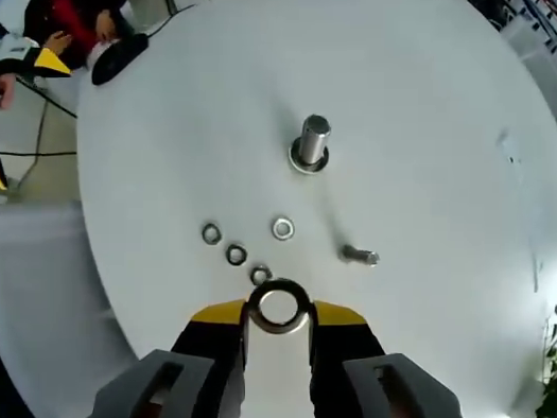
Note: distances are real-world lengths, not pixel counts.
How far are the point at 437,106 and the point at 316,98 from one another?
0.170 metres

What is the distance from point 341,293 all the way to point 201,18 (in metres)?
0.425

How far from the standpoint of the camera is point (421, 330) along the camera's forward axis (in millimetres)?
182

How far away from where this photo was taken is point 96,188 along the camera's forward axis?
0.693 ft

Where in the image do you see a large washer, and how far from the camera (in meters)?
(277, 306), 0.190 meters

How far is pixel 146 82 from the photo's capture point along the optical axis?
230 mm

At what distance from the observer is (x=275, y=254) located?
0.646ft

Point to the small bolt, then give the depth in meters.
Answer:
[360,256], 0.153 meters

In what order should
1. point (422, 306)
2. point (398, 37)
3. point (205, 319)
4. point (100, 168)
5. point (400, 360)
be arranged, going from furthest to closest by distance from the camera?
point (398, 37), point (100, 168), point (422, 306), point (205, 319), point (400, 360)

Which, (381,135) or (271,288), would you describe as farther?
(381,135)

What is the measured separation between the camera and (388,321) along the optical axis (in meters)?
0.185

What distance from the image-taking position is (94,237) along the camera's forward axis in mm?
202

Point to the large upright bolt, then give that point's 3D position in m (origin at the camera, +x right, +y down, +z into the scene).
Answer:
(309, 144), at (0.022, -0.046, 0.157)

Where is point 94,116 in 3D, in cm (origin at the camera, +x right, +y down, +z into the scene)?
(-26.8, -13.6, 22.7)

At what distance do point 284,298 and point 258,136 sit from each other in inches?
6.14

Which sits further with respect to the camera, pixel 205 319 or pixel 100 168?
pixel 100 168

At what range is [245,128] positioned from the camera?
8.46 inches

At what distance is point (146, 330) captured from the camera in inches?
7.35

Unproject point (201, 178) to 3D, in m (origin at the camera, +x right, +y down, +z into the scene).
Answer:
(-0.075, -0.029, 0.208)

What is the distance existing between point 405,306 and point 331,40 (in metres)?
0.331
